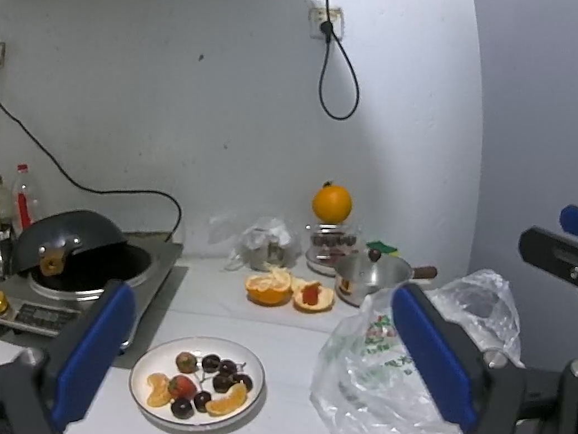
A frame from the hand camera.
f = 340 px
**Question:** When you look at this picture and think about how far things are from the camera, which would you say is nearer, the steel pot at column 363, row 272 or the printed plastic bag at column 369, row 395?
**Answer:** printed plastic bag

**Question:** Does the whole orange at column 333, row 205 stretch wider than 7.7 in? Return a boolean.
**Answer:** false

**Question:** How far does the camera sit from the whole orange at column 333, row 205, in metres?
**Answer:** 0.763

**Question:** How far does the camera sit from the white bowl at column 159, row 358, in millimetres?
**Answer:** 454

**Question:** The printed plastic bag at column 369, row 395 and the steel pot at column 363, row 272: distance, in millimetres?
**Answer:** 329

